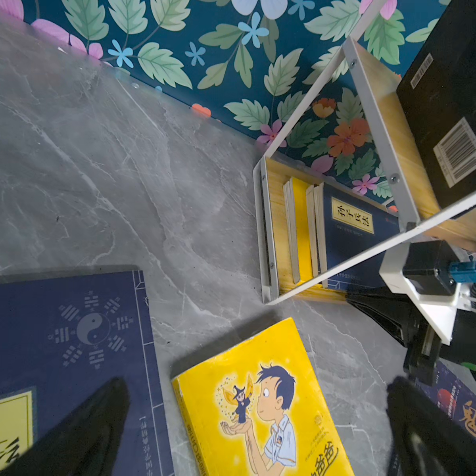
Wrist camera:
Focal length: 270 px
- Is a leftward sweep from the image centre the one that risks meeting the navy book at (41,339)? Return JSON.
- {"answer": "yes"}
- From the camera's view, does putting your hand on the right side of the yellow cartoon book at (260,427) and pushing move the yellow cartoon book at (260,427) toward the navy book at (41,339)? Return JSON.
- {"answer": "yes"}
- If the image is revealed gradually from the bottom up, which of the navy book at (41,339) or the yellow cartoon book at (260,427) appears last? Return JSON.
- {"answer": "the navy book"}
